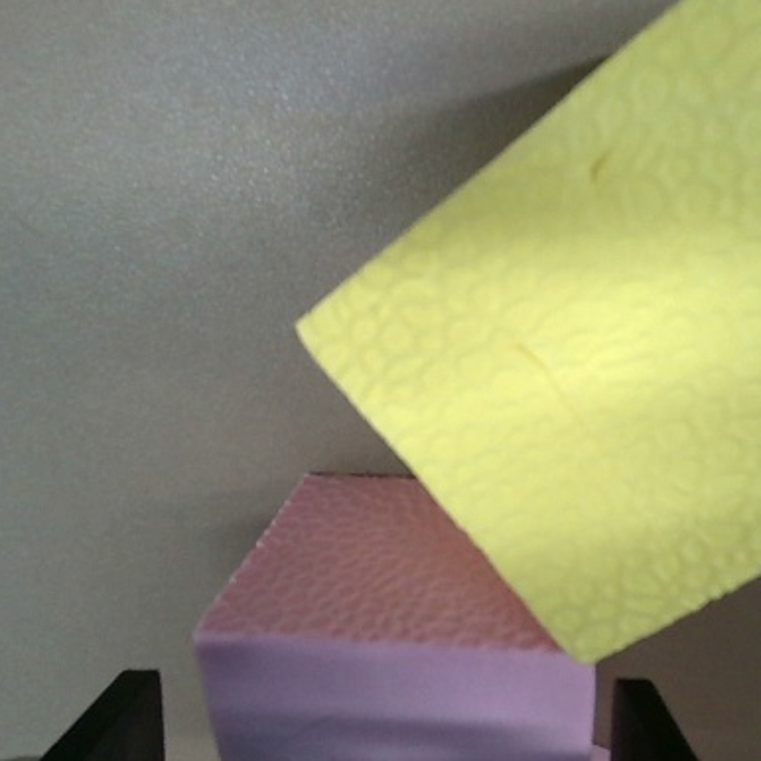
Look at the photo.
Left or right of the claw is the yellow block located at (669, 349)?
right
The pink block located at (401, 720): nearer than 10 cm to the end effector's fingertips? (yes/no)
yes
